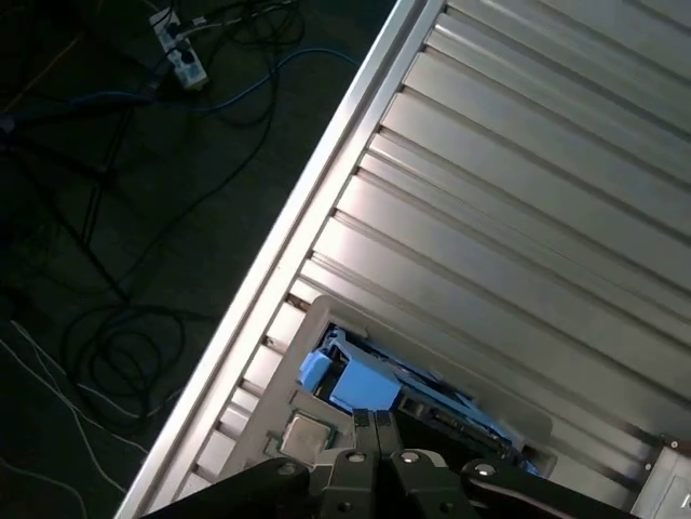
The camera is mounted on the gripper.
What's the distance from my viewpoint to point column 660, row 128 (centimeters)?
35.7 cm

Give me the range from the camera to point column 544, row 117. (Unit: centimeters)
35.8 cm

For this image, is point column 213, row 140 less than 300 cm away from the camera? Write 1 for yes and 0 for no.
1

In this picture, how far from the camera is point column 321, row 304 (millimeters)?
345 mm

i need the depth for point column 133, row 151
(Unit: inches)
46.9 in

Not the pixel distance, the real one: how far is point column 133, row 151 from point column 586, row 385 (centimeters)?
123.2 cm

